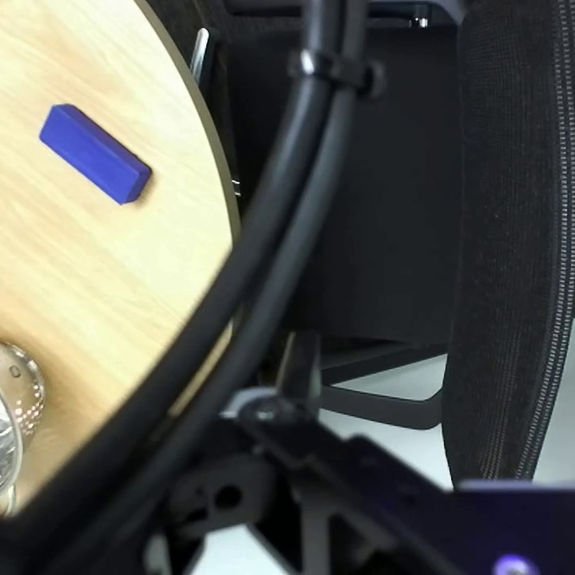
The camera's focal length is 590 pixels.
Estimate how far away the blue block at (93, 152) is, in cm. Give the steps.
Physical size ≈ 12.9 cm
Edge pixels: (48, 115), (141, 191)
Size in pixels = √((141 - 48)² + (191 - 115)²) = 120 px
Distance from the camera = focal length · physical size / size in pixels = 590 · 12.9 / 120 = 63.4 cm
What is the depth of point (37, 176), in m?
0.716
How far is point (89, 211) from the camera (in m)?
0.719
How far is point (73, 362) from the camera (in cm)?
81.2
